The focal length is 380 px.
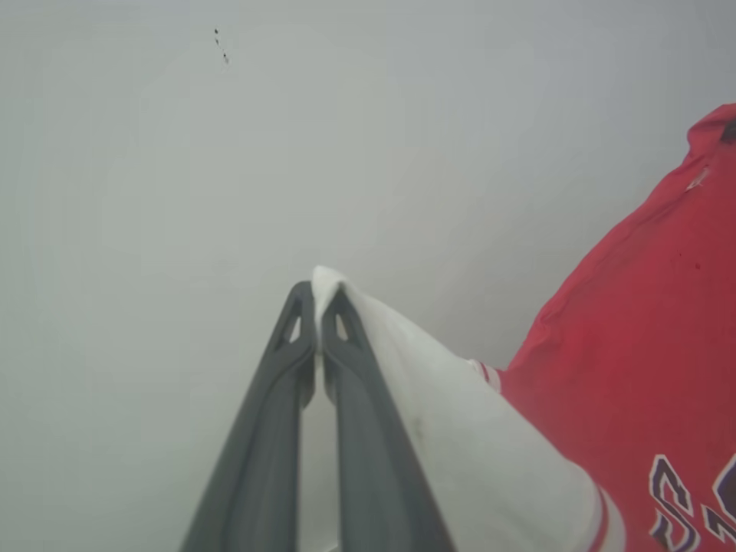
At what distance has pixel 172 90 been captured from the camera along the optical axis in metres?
0.37

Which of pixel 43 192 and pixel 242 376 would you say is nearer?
pixel 43 192

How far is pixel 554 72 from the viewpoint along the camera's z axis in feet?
1.60

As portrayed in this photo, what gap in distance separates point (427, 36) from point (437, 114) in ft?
0.29

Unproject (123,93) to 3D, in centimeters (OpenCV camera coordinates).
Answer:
(-24.7, -18.7, 35.1)

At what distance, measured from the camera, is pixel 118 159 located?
14.47 inches

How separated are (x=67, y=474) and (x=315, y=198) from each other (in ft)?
1.53

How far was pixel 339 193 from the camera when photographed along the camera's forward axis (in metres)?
0.46

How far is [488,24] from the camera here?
1.472ft

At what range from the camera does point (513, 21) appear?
1.499 ft

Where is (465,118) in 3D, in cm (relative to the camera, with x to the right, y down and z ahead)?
(12.3, -19.9, 47.5)

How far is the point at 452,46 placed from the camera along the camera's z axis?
0.44 m

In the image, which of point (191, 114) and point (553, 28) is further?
point (553, 28)

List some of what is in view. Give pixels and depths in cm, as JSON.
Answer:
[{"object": "pale wall", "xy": [76, 191], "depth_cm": 36.4}]

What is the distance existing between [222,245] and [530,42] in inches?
18.00

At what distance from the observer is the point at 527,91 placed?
1.598 feet

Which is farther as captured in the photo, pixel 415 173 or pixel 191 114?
pixel 415 173

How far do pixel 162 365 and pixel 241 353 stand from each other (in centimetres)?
9.5
